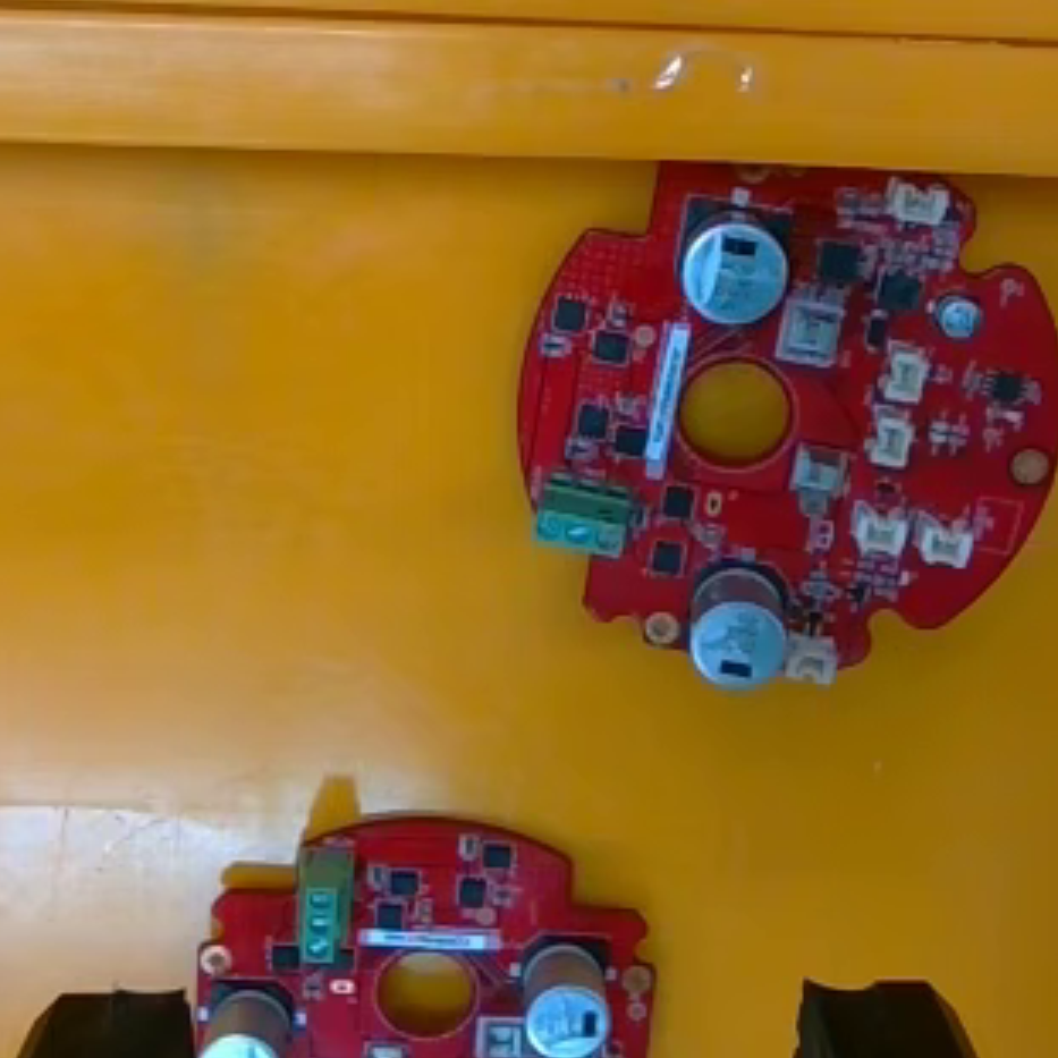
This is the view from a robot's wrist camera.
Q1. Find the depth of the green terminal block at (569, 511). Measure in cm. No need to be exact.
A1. 23 centimeters

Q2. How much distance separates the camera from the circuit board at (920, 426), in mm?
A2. 222 millimeters

